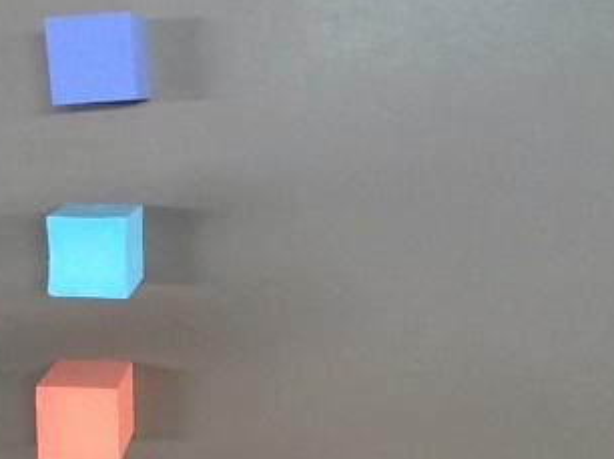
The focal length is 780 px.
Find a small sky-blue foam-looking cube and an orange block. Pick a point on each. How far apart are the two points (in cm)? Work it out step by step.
Small sky-blue foam-looking cube: pixel (95, 237), depth ~ 54.0 cm
Orange block: pixel (81, 393), depth ~ 56.9 cm
Difference in the image plane ~ 11.7 cm
Depth difference = 56.9 - 54.0 = 2.9 cm
Total distance = sqrt(difference in the image plane**2 + depth difference**2) = sqrt(11.7**2 + 2.9**2) = 12.1 cm
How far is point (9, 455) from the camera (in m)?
0.645
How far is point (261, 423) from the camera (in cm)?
62.5
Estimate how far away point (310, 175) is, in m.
0.590
